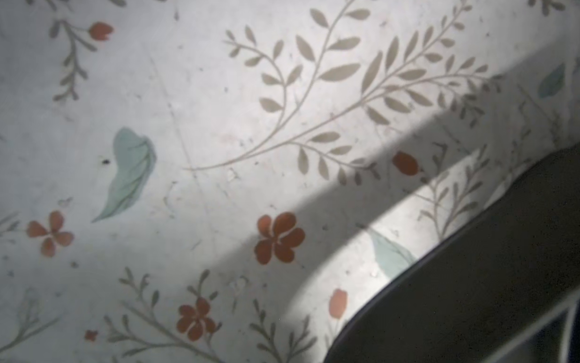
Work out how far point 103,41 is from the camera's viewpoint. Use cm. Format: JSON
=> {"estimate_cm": 9.7}
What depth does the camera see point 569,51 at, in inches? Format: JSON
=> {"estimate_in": 4.2}
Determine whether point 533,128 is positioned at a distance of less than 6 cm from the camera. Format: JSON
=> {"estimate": false}
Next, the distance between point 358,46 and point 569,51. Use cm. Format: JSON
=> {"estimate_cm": 7.4}
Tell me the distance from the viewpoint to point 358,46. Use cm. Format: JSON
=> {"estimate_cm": 10.3}
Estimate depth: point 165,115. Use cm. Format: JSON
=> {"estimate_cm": 9.9}
